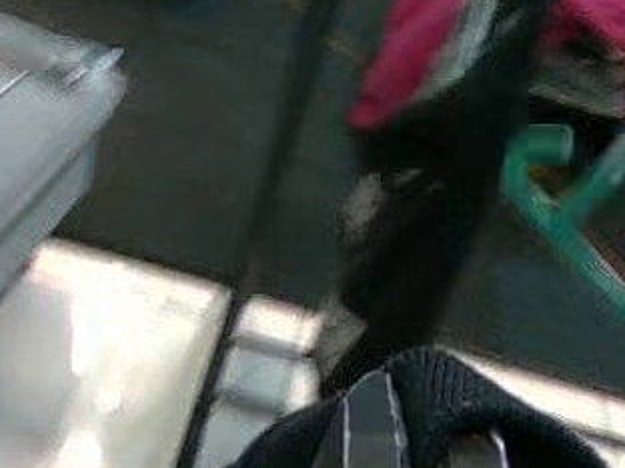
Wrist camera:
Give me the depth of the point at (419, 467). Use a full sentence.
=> The point at (419, 467) is at a depth of 0.083 m.
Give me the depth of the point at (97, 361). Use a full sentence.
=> The point at (97, 361) is at a depth of 1.135 m.
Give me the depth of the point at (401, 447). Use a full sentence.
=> The point at (401, 447) is at a depth of 0.083 m.
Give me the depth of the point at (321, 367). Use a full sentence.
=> The point at (321, 367) is at a depth of 0.875 m.
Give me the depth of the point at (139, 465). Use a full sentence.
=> The point at (139, 465) is at a depth of 1.017 m.
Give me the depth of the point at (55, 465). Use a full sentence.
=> The point at (55, 465) is at a depth of 0.988 m.
